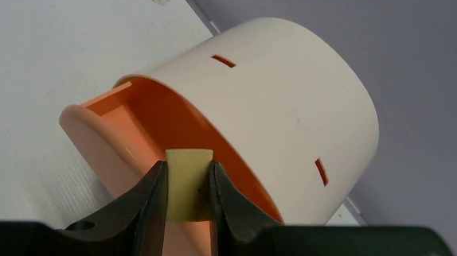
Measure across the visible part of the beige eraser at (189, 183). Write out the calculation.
Actual size ≈ 3.2 cm
Opposite edges: (189, 149), (189, 220)
Size in pixels = 220 − 149 = 71 px
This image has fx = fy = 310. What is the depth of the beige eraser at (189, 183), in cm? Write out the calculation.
Depth = focal length × actual size ÷ size in pixels = 310 × 3.2 ÷ 71 = 14.0 cm
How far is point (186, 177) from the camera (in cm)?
14.1
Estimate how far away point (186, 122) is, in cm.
28.3
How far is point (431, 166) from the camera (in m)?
0.430
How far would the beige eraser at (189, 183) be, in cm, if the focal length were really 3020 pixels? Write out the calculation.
Depth = focal length × actual size ÷ size in pixels = 3020 × 3.2 ÷ 71 = 136.1 cm
